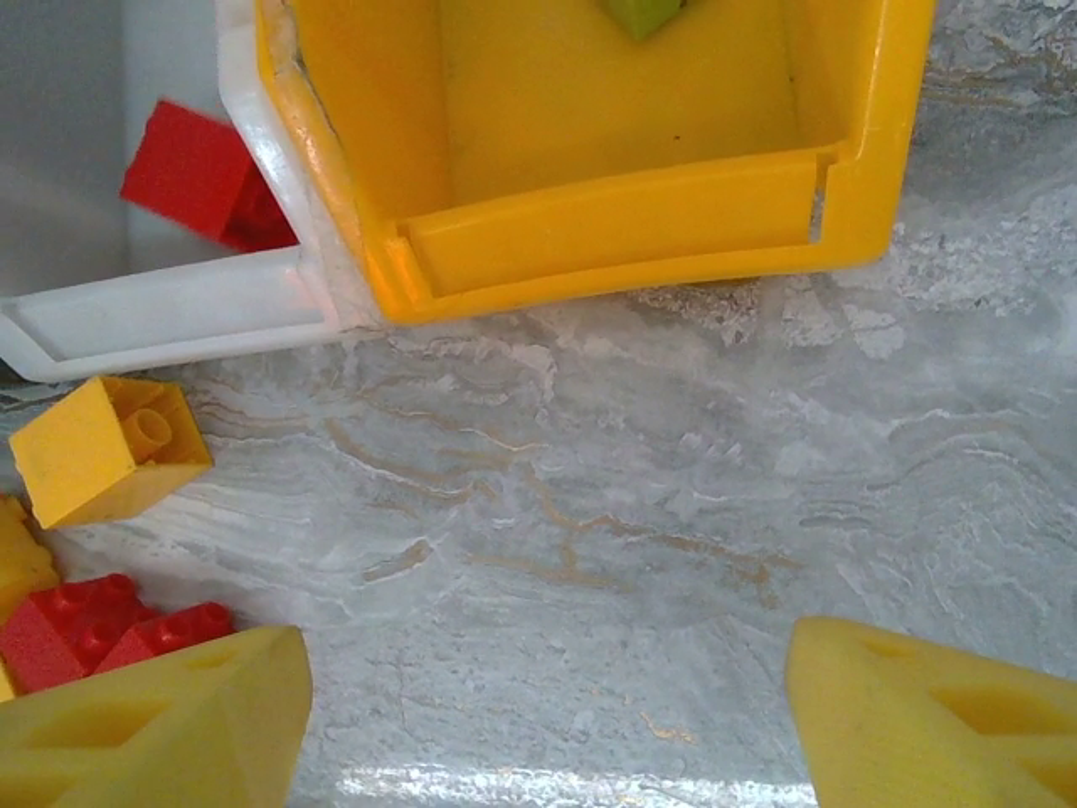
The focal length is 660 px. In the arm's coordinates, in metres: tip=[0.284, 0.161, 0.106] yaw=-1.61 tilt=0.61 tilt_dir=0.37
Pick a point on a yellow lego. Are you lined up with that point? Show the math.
Yellow lego: pixel (110, 446)
Going straight down, the gripper lands at: (636, 566)
Gap right in the image ≈ -0.147 m
Gap up in the image ≈ 0.036 m
Image right, in the arm's axes = (cos(yaw), sin(yaw)) = (cos(-1.61), sin(-1.61)) = (-0.039, -0.999)
Image up, in the arm's axes = (-sin(yaw), cos(yaw)) = (0.999, -0.039)
Move = gap right × image right + gap up × image up = -0.147 × (-0.039, -0.999) + 0.036 × (0.999, -0.039) = (0.042, 0.145) m
New position = tip + move = (0.284, 0.161) + (0.042, 0.145) = (0.326, 0.306) m
Distance to move = √(0.042² + 0.145²) = 0.151 m
Lined up (within 0.02 m)? 0.151 ≥ 0.02, so no
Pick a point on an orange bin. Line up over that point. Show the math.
Orange bin: pixel (623, 219)
Going straight down, the gripper lands at: (636, 566)
Gap right in the image ≈ 0.007 m
Gap up in the image ≈ 0.080 m
Image right, in the arm's axes = (cos(yaw), sin(yaw)) = (cos(-1.61), sin(-1.61)) = (-0.039, -0.999)
Image up, in the arm's axes = (-sin(yaw), cos(yaw)) = (0.999, -0.039)
Move = gap right × image right + gap up × image up = 0.007 × (-0.039, -0.999) + 0.080 × (0.999, -0.039) = (0.080, -0.010) m
New position = tip + move = (0.284, 0.161) + (0.080, -0.010) = (0.364, 0.151) m
Distance to move = √(0.080² + (-0.010)²) = 0.081 m
Already lined up (within 0.02 m)? 0.081 ≥ 0.02, so no
